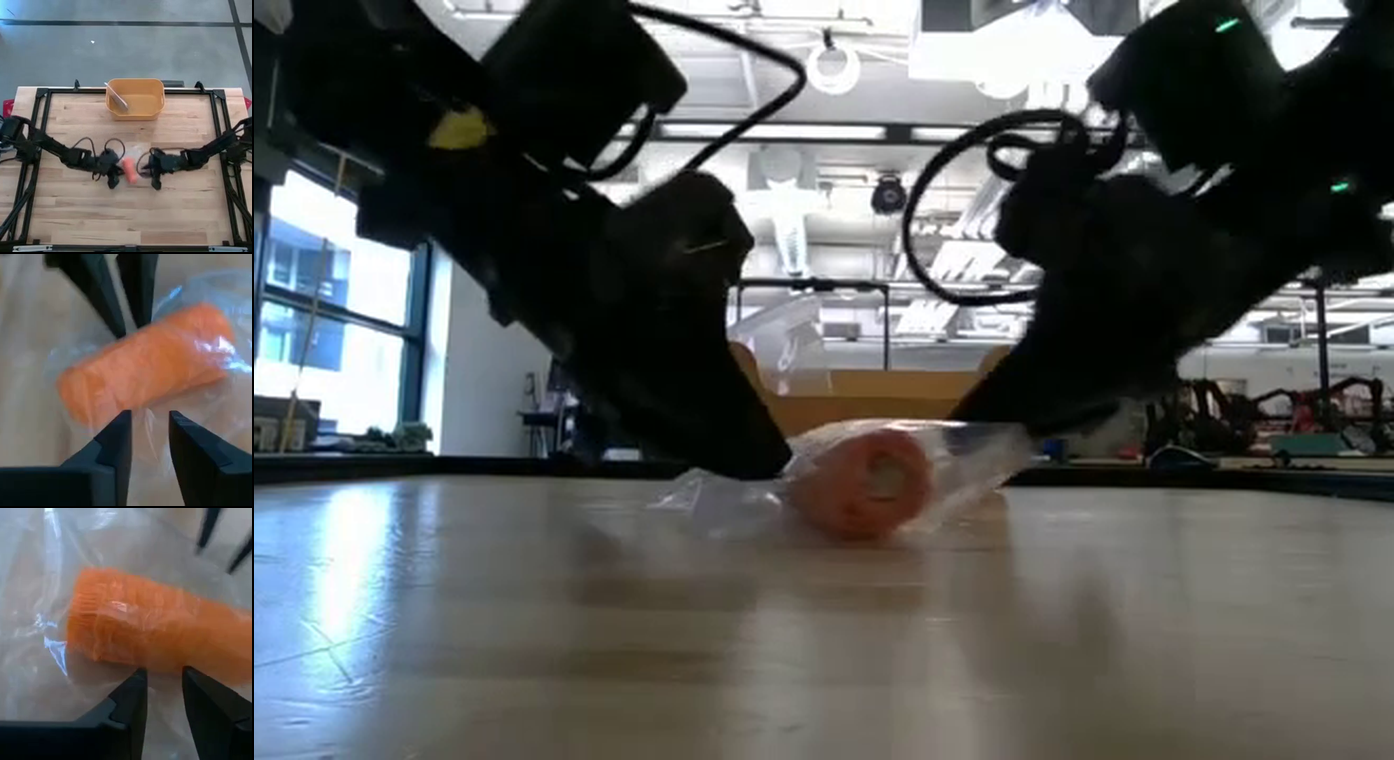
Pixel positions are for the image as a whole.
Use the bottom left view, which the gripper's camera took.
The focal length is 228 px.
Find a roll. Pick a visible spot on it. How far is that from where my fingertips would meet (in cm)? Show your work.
Where the fingertips would meet: at (162, 675), depth ≈ 11.0 cm
Roll: at (168, 637), depth ≈ 10.2 cm
Ahead = object depth - fingertip depth = 10.2 - 11.0 = -0.8 cm
Right of the fingertips ≈ 0.2 cm
Down from the fingertips ≈ -1.8 cm
Total distance = sqrt(ahead^2 + right^2 + down^2) = sqrt((-0.8)^2 + 0.2^2 + (-1.8)^2) = 2.0 cm
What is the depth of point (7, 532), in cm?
13.9
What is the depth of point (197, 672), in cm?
9.3
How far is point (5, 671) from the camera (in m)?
0.110
